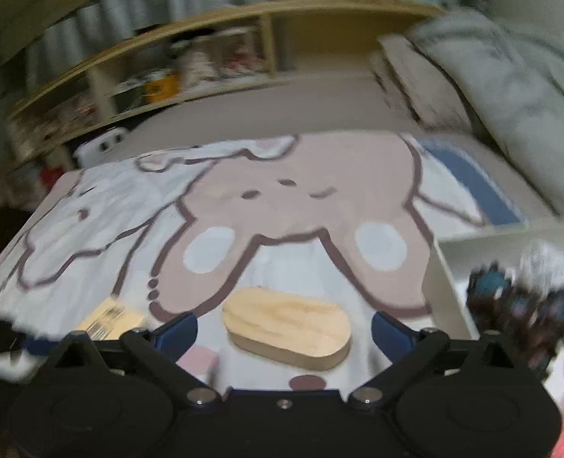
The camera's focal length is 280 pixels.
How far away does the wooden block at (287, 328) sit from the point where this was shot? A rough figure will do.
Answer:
18 cm, roughly.
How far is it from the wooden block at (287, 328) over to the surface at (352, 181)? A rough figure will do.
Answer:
Just about 22 cm.
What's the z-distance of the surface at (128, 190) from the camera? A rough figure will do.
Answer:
The depth is 40 cm.
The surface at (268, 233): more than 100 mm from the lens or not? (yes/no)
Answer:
yes
